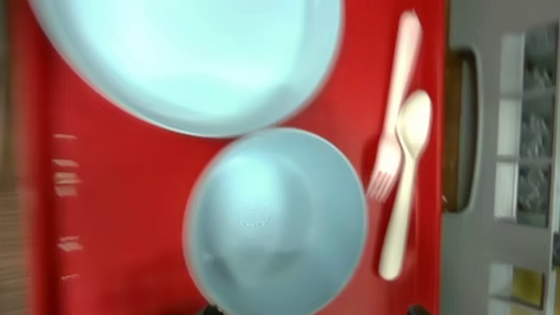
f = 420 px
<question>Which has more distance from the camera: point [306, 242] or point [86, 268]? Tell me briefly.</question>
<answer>My answer is point [306, 242].</answer>
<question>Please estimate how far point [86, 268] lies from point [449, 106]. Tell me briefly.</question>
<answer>Just about 31.5 cm.</answer>
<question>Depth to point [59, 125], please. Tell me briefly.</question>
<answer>I'd estimate 24.1 cm.</answer>
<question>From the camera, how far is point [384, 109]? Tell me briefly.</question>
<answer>Estimated at 33.7 cm.</answer>
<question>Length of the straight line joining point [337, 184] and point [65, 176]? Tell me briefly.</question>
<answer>Best guess: 16.3 cm.</answer>
